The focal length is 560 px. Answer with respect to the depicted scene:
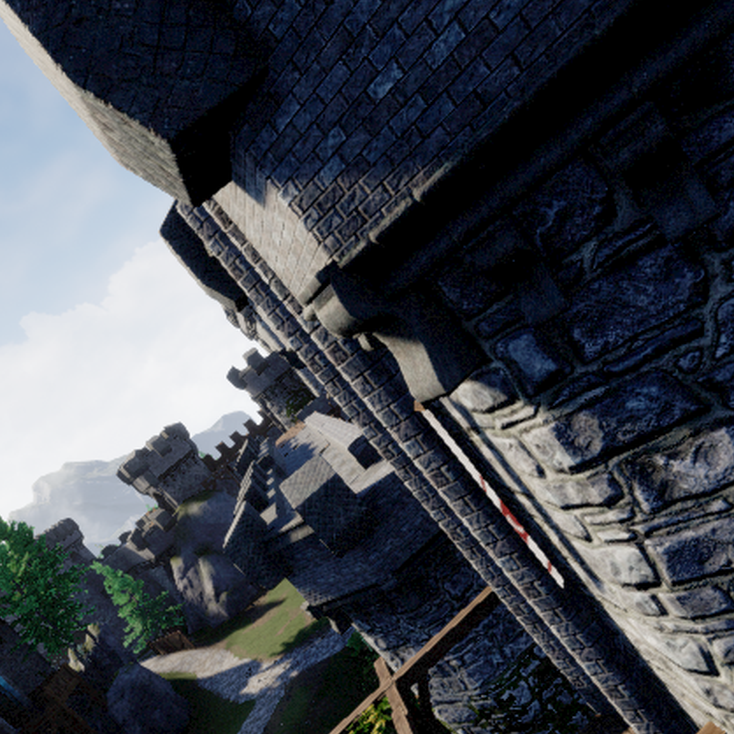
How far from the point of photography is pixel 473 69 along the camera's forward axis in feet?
11.6

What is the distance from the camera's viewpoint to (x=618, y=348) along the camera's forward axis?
4303 millimetres

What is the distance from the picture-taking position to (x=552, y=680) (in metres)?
15.4

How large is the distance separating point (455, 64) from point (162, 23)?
1925 millimetres

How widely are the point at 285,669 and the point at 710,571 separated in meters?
34.8

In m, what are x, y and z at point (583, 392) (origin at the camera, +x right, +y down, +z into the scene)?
(1.78, 0.23, 4.56)

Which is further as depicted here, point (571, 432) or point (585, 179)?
point (571, 432)

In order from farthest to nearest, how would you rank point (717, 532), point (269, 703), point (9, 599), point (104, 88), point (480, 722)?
point (9, 599) → point (269, 703) → point (480, 722) → point (717, 532) → point (104, 88)

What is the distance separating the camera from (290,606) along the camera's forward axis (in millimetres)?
42706

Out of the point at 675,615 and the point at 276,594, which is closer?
the point at 675,615

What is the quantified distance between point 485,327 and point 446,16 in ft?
7.01

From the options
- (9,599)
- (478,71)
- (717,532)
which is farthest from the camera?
(9,599)

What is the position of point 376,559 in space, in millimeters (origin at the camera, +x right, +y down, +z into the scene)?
(255, 5077, 14179)

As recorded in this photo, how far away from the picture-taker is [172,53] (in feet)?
12.9

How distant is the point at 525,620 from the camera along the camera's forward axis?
9956 mm

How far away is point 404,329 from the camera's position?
15.2ft

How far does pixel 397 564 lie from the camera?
14230 millimetres

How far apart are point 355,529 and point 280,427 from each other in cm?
4372

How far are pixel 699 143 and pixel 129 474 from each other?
200 feet

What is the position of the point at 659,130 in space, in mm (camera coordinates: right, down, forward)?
(1686, -1332, 3366)

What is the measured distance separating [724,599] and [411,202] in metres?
4.40

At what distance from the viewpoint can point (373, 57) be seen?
12.3 feet

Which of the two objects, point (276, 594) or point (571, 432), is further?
point (276, 594)
